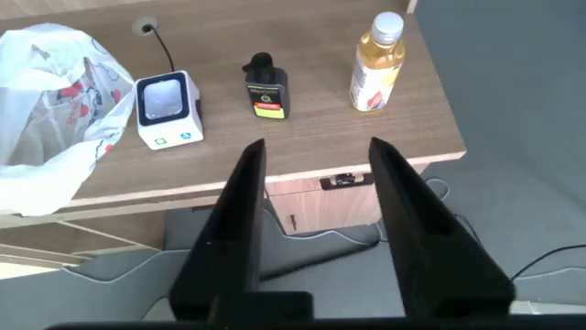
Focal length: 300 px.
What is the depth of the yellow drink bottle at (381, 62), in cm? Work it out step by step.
Actual size ≈ 6.9 cm
Opposite edges: (355, 58), (401, 66)
Size in pixels = sqrt((401 - 355)^2 + (66 - 58)^2) = 47 px
Distance = focal length * actual size / size in pixels = 300 * 6.9 / 47 = 44.0 cm
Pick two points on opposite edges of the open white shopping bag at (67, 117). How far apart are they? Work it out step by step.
Actual size ≈ 31.1 cm
Opposite edges: (67, 27), (67, 203)
Size in pixels = 203 - 27 = 176 px
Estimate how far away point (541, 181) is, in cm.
123.7
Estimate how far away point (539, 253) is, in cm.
111.7
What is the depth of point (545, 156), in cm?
128.6
